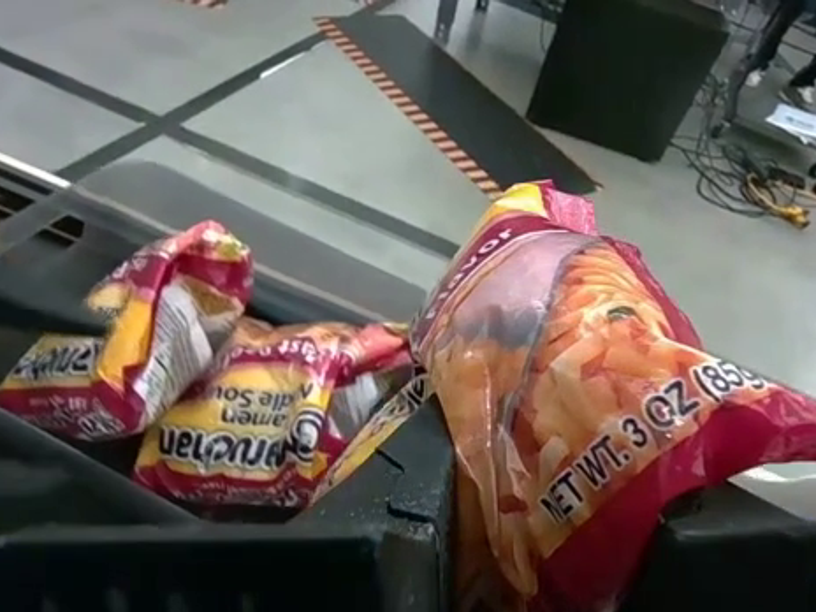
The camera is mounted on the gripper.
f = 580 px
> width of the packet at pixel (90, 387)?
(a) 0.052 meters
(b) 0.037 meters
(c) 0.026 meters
a
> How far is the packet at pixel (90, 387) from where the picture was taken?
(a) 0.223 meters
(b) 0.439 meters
a
